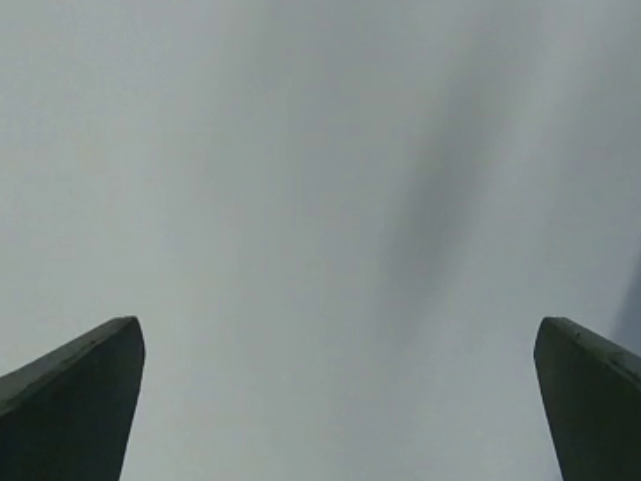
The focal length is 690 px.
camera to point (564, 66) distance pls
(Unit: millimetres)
352mm
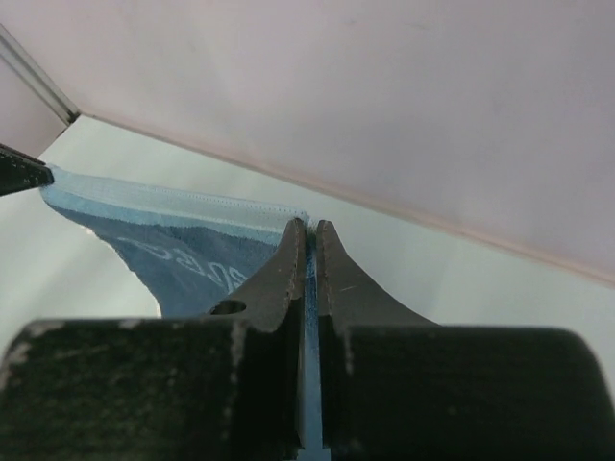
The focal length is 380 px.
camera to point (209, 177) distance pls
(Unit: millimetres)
546mm
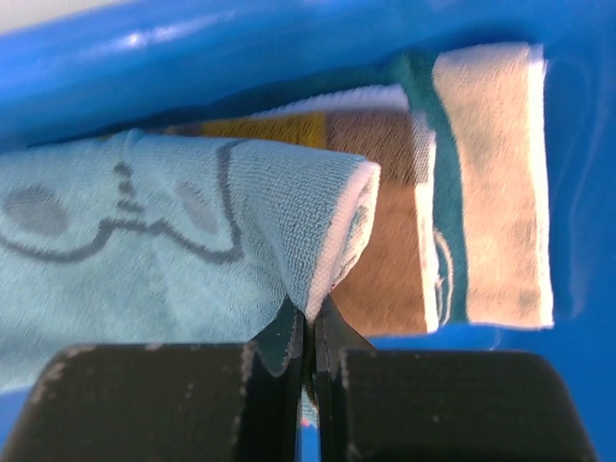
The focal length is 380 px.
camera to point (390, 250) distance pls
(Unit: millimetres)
204mm
